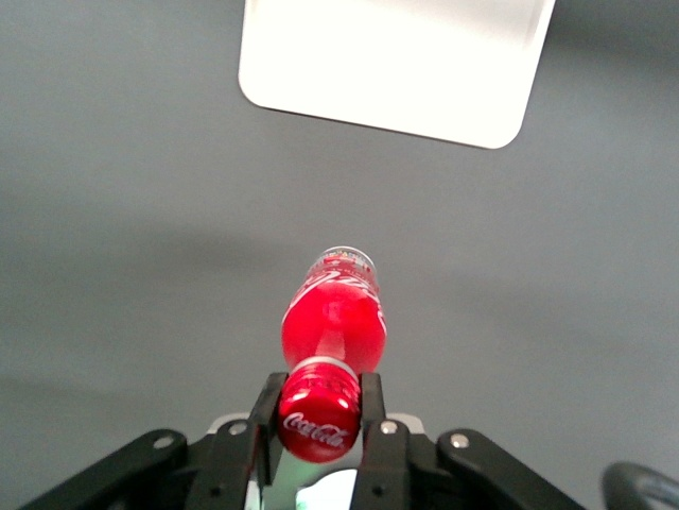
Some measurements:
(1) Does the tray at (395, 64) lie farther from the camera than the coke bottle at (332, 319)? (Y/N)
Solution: Y.
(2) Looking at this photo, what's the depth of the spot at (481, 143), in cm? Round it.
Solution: Approx. 57 centimetres.
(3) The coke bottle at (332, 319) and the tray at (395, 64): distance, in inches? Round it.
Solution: Approx. 18 inches.
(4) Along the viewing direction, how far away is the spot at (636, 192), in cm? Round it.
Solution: Approx. 60 centimetres.
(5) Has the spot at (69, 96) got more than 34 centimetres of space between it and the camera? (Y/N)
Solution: Y.
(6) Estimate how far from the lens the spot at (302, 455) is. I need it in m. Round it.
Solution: Approx. 0.13 metres.
